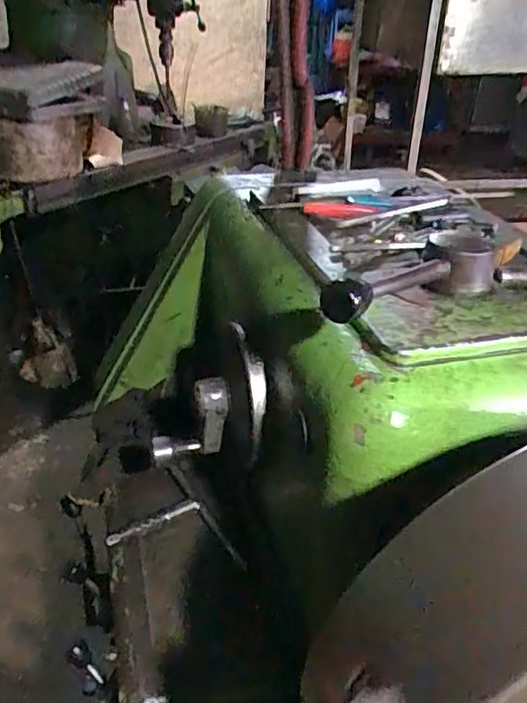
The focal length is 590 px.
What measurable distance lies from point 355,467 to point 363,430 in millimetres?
32

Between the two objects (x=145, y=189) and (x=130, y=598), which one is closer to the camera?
(x=130, y=598)

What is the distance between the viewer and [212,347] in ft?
2.803

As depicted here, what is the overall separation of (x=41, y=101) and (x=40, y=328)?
0.918m

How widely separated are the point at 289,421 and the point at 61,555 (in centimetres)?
133.3

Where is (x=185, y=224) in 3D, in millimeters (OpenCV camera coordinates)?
(-270, -442, 2057)

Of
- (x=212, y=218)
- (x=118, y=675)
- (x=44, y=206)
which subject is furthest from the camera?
(x=44, y=206)

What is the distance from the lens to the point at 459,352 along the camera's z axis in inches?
18.38

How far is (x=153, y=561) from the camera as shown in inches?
29.90

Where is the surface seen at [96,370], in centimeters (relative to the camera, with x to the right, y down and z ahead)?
(-63.4, 7.1, 224.6)

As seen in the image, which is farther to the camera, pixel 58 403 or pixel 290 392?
pixel 58 403

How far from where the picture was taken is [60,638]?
1.489 metres

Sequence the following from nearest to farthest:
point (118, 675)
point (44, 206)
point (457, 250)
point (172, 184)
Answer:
point (457, 250), point (118, 675), point (44, 206), point (172, 184)

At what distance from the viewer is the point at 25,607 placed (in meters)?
1.547

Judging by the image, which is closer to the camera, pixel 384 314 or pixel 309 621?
pixel 384 314

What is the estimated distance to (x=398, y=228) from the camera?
67.5 cm

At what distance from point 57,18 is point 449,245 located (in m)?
2.156

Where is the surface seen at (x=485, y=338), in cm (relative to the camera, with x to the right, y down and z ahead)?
(17.8, -1.0, 47.6)

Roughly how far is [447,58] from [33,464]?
65.25 inches

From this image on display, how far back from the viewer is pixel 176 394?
2.984 ft

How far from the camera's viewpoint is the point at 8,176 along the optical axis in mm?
1630

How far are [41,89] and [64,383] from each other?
1067 mm

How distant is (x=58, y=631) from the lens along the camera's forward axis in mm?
1499
